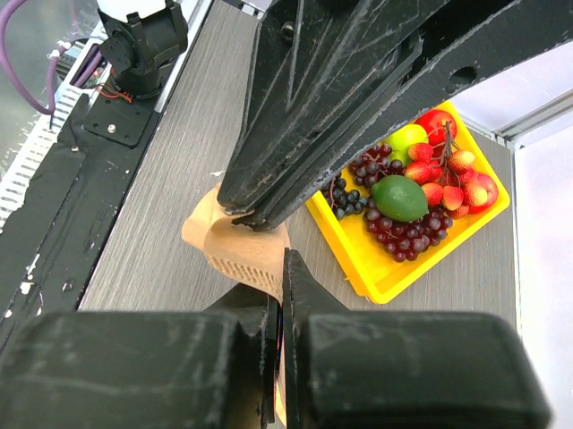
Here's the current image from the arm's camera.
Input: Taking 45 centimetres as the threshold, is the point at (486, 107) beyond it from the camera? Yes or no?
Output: yes
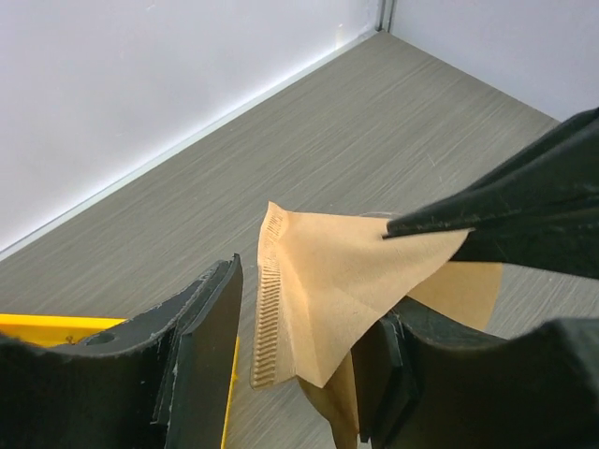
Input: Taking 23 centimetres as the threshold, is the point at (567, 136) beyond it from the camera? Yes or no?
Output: no
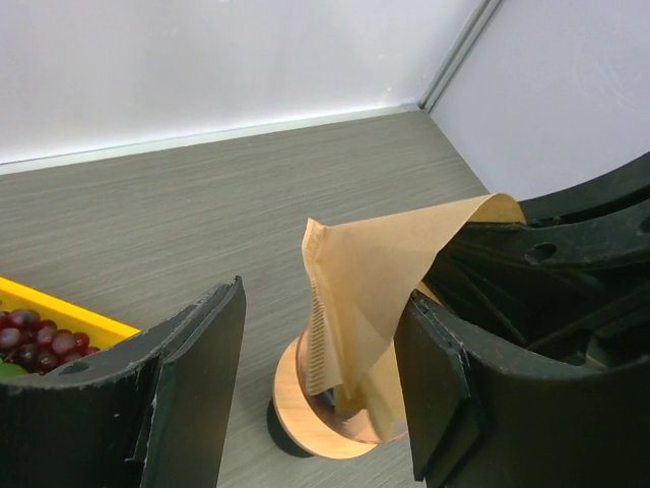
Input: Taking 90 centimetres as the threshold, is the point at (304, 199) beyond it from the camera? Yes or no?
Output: no
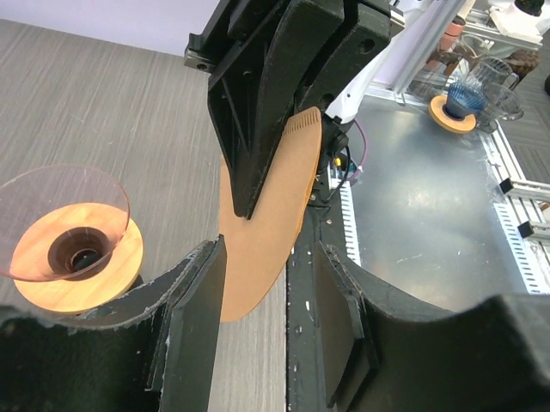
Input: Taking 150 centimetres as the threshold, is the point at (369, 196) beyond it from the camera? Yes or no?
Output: no
